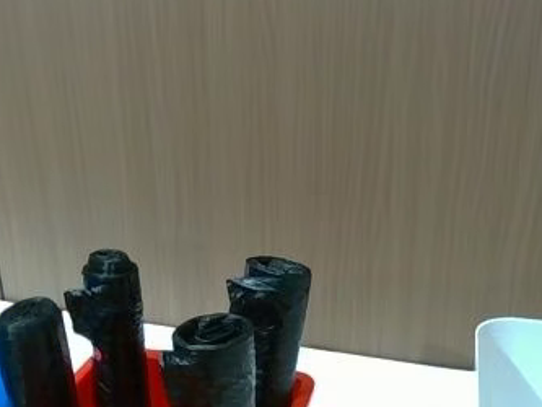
### Give me the range from the camera to pixel (18, 318). [cm]
35.5

### As seen in the photo, which lies farther from the camera: pixel (274, 251) or pixel (480, 17)?
pixel (274, 251)

### What's the range from the camera to pixel (427, 119) (cm)?
54.9

### please estimate depth for pixel (536, 370)
[cm]
45.8

### Pixel (407, 160) — depth (cm)?
56.4

### So how far away from us is pixel (324, 70) in this picture (cm)?
56.2

### Estimate the true distance between pixel (427, 119) and pixel (536, 370). [cm]
22.0

